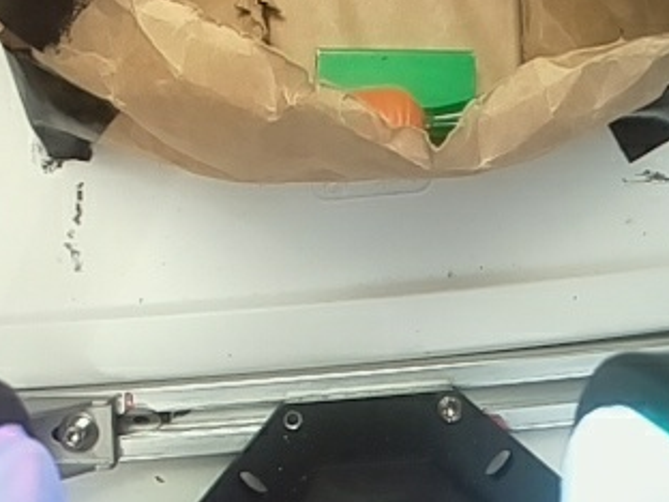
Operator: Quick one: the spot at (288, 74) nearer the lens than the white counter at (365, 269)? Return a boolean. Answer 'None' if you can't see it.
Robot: True
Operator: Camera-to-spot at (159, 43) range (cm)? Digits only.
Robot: 15.8
